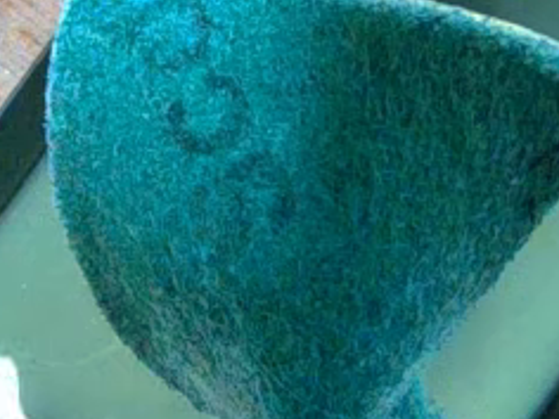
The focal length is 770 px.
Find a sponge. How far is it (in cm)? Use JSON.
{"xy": [325, 138], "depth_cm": 7.4}
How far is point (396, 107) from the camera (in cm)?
7.3
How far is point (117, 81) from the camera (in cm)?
8.0
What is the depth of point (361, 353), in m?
0.075
